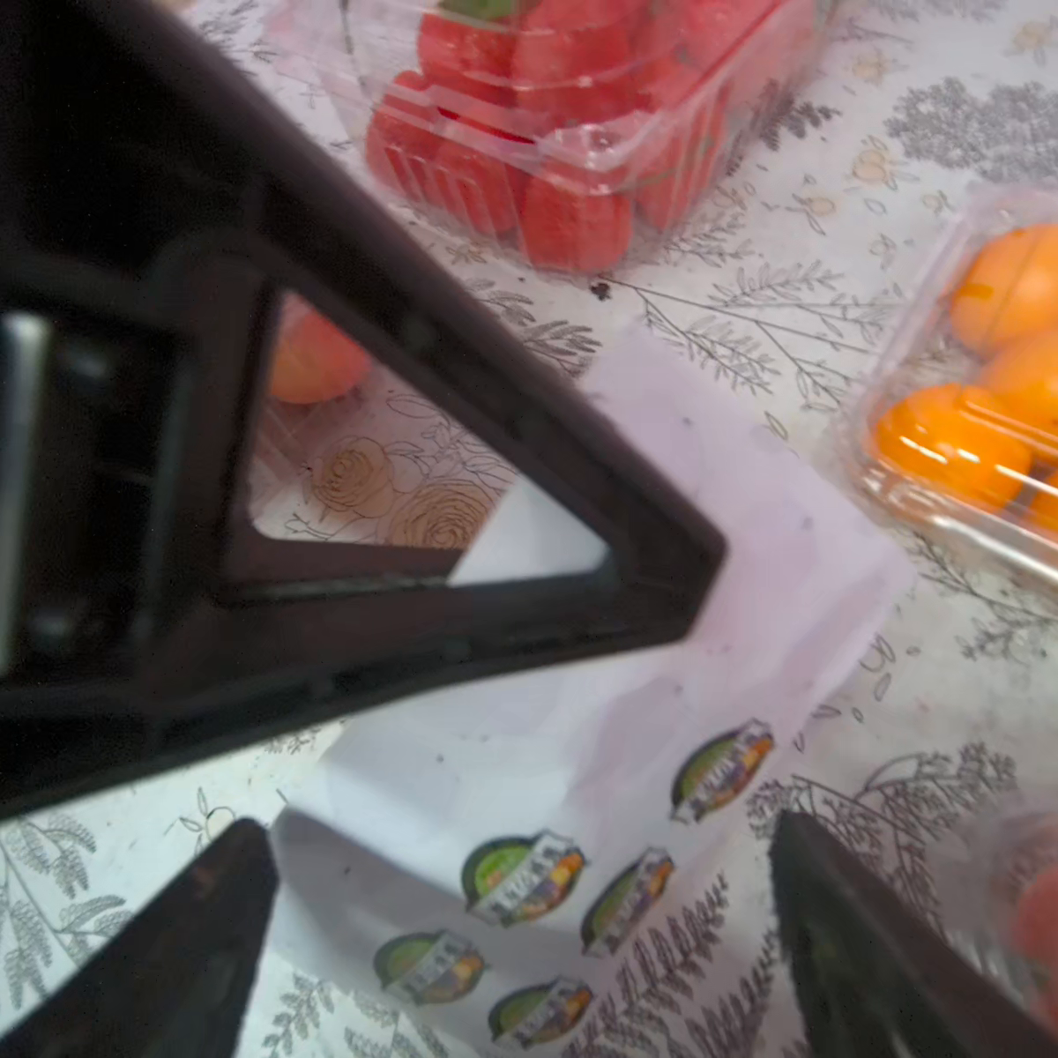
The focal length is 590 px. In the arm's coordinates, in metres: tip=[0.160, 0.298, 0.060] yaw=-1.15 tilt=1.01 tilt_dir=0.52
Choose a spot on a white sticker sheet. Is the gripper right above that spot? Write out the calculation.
White sticker sheet: at (599, 733)
Where the gripper would land: (522, 856)
Gap right in the picture ≈ 0.015 m
Gap up in the picture ≈ 0.013 m
Picture right, in the arm's axes = (cos(yaw), sin(yaw)) = (cos(-1.15), sin(-1.15)) = (0.408, -0.913)
Picture up, in the arm's axes = (-sin(yaw), cos(yaw)) = (0.913, 0.408)
Move = gap right × picture right + gap up × picture up = 0.015 × (0.408, -0.913) + 0.013 × (0.913, 0.408) = (0.018, -0.008) m
Goal = tip + move = (0.160, 0.298) + (0.018, -0.008) = (0.178, 0.290) m
Length of the move = √(0.018² + (-0.008)²) = 0.01970 m
Lined up (within 0.02 m)? 0.01970 < 0.02, so yes
